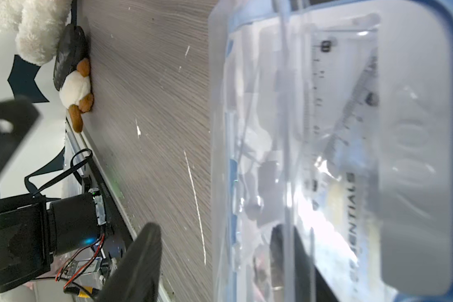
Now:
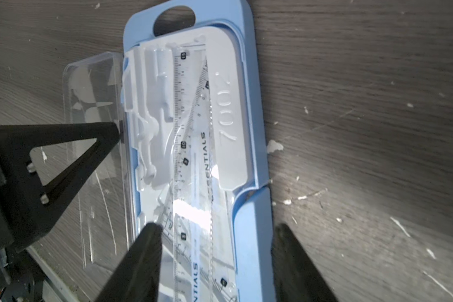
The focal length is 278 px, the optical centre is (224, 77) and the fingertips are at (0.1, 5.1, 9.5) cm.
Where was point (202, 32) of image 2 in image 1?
[373, 9]
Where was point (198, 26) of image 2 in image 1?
out of view
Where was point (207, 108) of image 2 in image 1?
[365, 137]
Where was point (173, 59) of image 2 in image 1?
[311, 50]
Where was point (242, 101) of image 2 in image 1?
out of view
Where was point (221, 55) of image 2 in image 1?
[413, 55]
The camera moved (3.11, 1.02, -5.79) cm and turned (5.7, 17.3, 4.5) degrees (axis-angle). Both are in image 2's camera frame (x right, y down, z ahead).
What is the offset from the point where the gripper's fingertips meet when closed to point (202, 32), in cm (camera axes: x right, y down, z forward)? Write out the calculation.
In image 1: (373, 9)
Lens distortion: small
With the camera's turn undone = (373, 9) rotated by (-5.7, -17.3, -4.5) degrees = (272, 36)
Parallax in x = 272 - 202 = 70 px
Pixels from centre = 272 - 224 = 48 px
Depth = (focal length * move right - pixels from centre * move ahead) / parallax = (278 * 3.11 - 48 * (-5.79)) / 70 = (864.58 - (-277.92)) / 70 = 1142.5 / 70 = 16.3 cm
Right of the camera = (x - centre x) * depth / focal length = (202 - 224) * 16.3 / 278 = -1.3 cm
Down from the camera = (y - centre y) * depth / focal length = (32 - 77) * 16.3 / 278 = -2.6 cm
Offset = (right, down, depth) - fingertips = (-1.3, -2.6, 16.3) - (0.1, 5.1, 9.5) = (-1.4, -7.7, 6.8) cm
Would closing now pinch that exact spot? no
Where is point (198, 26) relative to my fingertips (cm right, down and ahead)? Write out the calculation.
In image 1: out of view, so can't triangulate
Depth ≈ 16.4 cm
Right of the camera ≈ -1.6 cm
Down from the camera ≈ -2.8 cm
Offset = (right, down, depth) - fingertips = (-1.6, -2.8, 16.4) - (0.1, 5.1, 9.5) = (-1.7, -7.9, 6.9) cm
Would closing now pinch that exact spot? no
